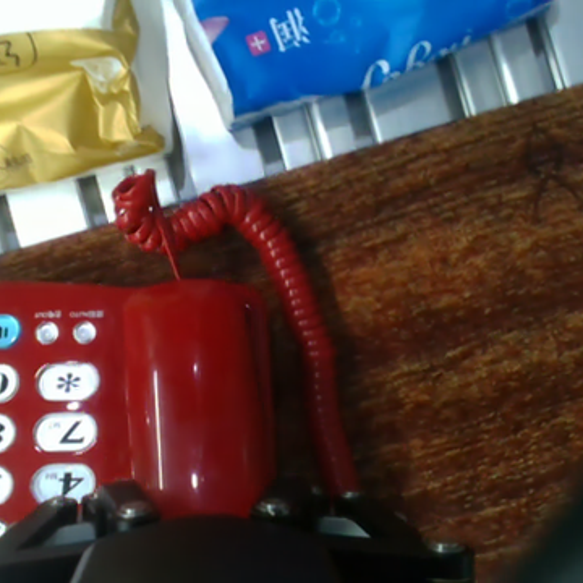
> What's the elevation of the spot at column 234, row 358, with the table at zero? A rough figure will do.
It's 6 cm up.
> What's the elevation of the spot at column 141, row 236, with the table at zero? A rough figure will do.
It's 2 cm up.
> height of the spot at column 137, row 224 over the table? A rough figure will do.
It's 2 cm up.
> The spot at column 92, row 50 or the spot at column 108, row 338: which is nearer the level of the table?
It's the spot at column 108, row 338.
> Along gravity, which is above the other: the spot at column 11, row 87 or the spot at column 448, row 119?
It's the spot at column 11, row 87.
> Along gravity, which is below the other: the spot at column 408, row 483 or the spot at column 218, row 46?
It's the spot at column 408, row 483.
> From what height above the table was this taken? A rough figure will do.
It's 31 cm up.
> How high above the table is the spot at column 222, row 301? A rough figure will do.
It's 6 cm up.
